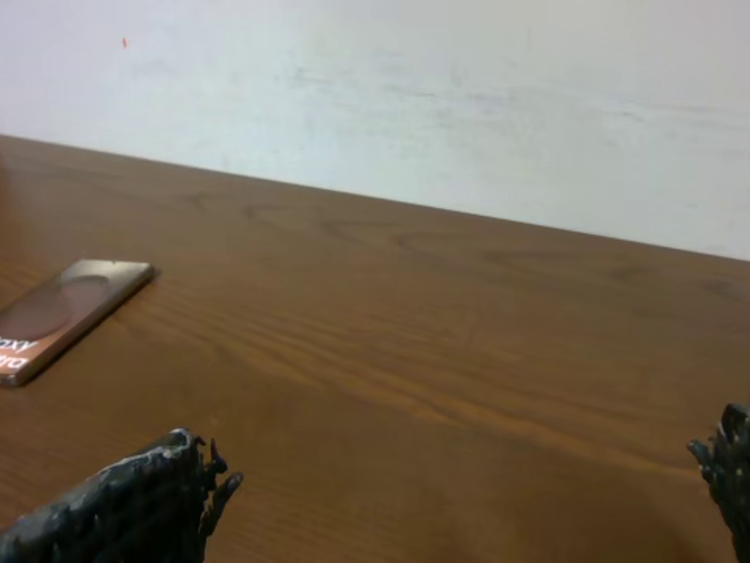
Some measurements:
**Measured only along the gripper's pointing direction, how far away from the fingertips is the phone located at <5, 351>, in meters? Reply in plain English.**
The forward distance from the fingertips along the tool axis to the phone located at <5, 351> is 0.225m.

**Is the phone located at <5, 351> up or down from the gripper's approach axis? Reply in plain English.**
In gripper coordinates, pointing straight at the phone located at <5, 351> requires the gripper to move down.

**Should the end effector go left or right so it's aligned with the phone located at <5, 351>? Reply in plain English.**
With respect to the fingers, the phone located at <5, 351> is located on the left.

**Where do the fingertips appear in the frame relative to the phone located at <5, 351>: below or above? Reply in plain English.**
The fingertips appear below the phone located at <5, 351> in the frame.

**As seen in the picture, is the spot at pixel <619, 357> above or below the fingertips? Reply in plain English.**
In the picture, the spot at pixel <619, 357> is above the fingertips.

